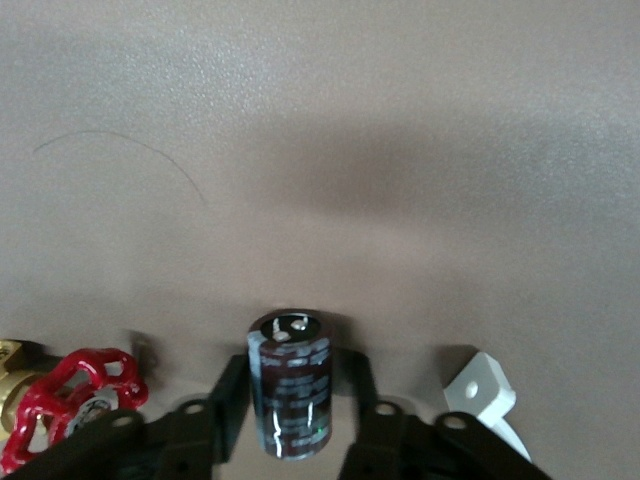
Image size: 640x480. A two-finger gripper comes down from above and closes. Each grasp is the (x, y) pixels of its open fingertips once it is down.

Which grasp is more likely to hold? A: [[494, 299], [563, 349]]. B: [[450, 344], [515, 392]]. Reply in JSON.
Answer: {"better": "B", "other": "misses"}

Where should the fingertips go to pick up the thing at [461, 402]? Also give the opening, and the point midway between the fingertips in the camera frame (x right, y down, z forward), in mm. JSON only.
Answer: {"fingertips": [[421, 381], [518, 365]], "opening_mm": 37, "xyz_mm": [56, 49, 148]}

